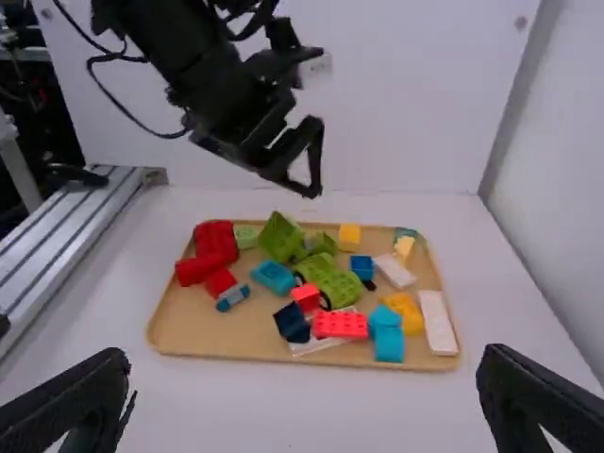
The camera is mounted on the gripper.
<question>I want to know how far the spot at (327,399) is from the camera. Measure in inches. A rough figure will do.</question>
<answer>In this image, the depth of the spot at (327,399) is roughly 16 in.</answer>
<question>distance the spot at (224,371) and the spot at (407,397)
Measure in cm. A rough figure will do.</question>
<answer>In the real scene, the spot at (224,371) and the spot at (407,397) are separated by 20 cm, point to point.</answer>
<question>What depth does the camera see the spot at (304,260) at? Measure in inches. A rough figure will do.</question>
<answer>The distance between the lens and the spot at (304,260) is 21 in.</answer>
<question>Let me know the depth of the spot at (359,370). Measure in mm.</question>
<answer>The spot at (359,370) appears at a camera distance of 423 mm.</answer>
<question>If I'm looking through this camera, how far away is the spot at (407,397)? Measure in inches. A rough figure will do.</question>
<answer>The camera sees the spot at (407,397) at a depth of 16 in.</answer>
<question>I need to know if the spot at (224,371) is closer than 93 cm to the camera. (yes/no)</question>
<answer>yes</answer>
